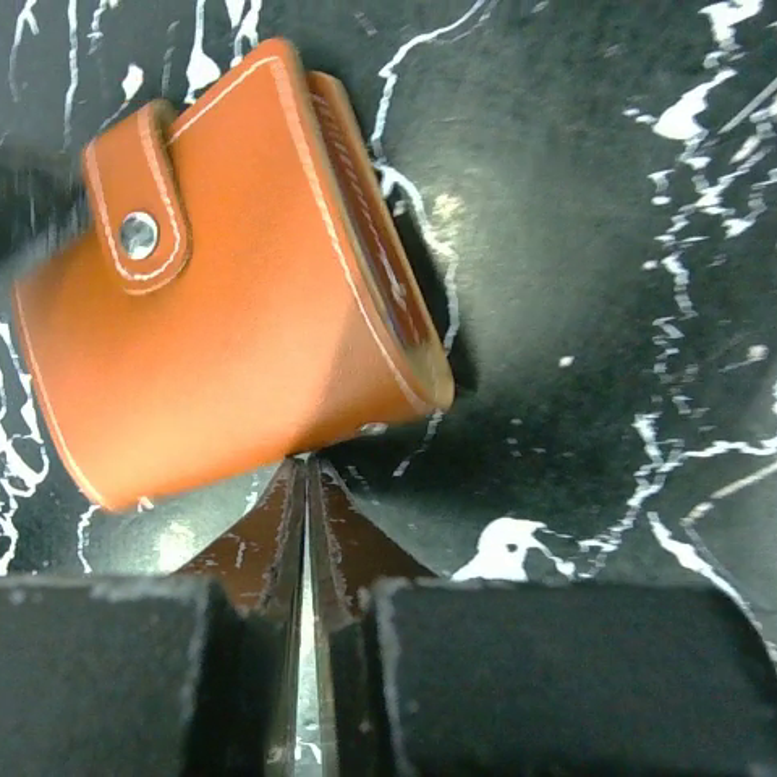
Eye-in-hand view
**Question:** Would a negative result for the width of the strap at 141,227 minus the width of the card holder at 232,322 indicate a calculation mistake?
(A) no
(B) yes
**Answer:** A

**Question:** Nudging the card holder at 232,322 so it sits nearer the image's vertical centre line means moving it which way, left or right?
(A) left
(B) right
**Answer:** B

